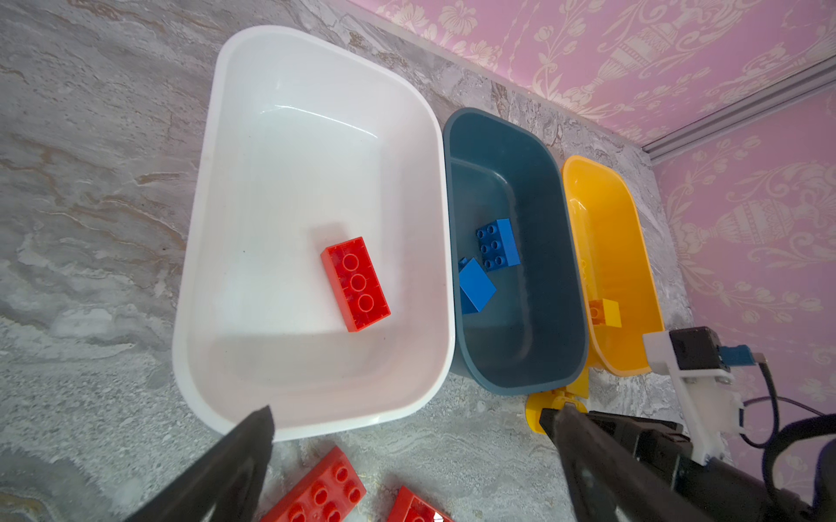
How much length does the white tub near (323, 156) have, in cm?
24.5 cm

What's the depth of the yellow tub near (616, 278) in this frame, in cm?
41.8 cm

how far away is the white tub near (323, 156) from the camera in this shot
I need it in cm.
26.0 cm

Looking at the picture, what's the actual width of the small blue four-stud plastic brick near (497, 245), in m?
0.037 m

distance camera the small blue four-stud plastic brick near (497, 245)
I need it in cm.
30.7 cm

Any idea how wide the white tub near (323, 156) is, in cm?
16.2 cm

